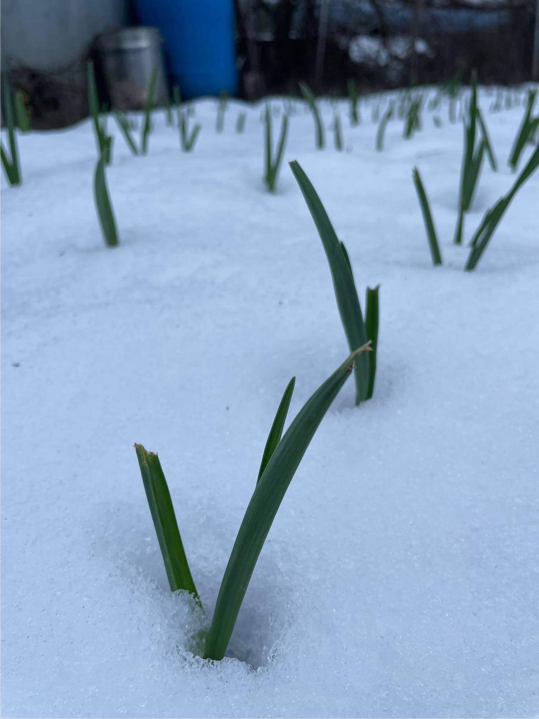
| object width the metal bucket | 0.3 m |
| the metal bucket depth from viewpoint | 3.3 m |
